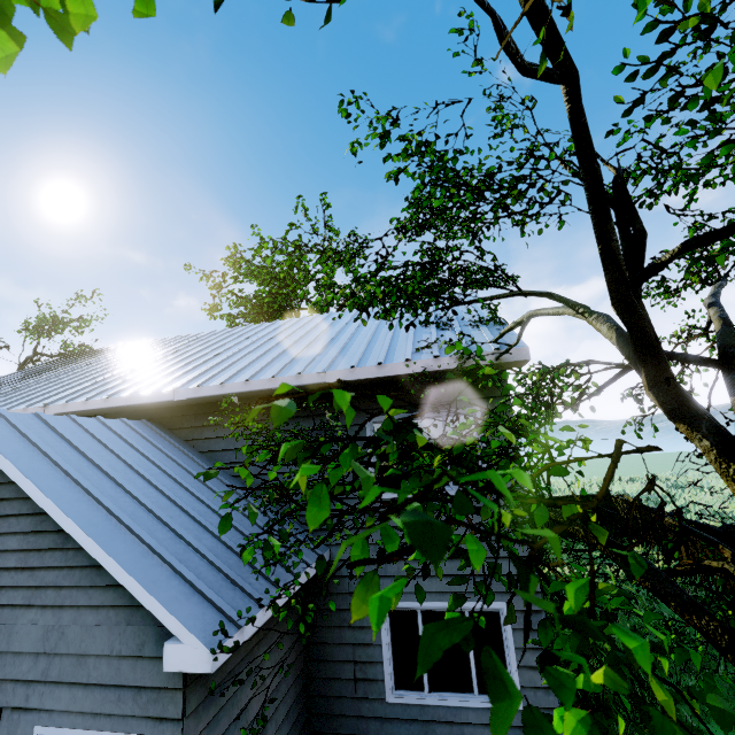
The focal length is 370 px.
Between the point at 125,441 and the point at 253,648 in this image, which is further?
the point at 125,441

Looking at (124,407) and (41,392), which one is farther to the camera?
(41,392)

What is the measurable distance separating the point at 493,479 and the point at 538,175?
358cm

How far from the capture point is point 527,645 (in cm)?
546

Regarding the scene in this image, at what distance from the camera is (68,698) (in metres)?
3.68

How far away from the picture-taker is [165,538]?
428 cm

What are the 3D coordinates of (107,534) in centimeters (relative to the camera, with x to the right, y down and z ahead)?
(-271, 174, 383)

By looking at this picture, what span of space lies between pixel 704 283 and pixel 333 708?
8.33 m

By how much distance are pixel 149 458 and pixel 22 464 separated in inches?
68.7

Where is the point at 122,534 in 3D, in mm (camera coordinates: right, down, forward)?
(-2636, 1797, 3951)

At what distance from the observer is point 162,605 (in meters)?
3.38

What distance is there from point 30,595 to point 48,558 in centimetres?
42

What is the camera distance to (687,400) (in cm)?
244

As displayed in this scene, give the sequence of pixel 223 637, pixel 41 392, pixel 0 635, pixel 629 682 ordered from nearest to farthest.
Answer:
pixel 223 637
pixel 0 635
pixel 629 682
pixel 41 392

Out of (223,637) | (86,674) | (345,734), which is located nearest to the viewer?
(223,637)

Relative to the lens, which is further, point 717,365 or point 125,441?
point 125,441

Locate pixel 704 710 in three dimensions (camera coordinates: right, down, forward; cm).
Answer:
(561, 570, 611)

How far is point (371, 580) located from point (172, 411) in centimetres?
808

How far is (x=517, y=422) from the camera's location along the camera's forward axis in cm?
406

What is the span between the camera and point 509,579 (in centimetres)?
155

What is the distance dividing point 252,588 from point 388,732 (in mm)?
3743

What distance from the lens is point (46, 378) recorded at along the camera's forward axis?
34.0ft

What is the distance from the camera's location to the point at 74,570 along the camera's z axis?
397 centimetres
